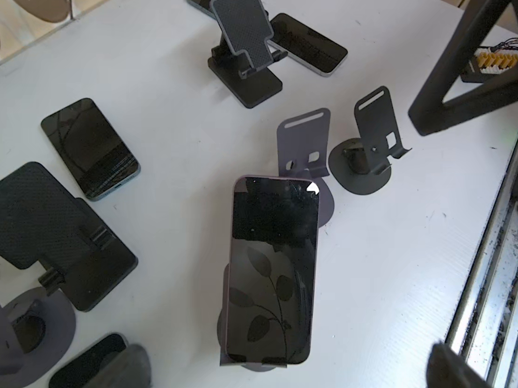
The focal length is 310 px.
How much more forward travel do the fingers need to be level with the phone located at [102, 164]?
30.3 cm
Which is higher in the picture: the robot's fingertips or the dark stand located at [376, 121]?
the dark stand located at [376, 121]
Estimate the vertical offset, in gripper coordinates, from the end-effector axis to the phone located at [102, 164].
7.2 cm down
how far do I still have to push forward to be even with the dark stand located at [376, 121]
28.7 cm
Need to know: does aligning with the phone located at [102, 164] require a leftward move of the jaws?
yes
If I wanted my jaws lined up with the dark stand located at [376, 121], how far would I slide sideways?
9.9 cm to the right
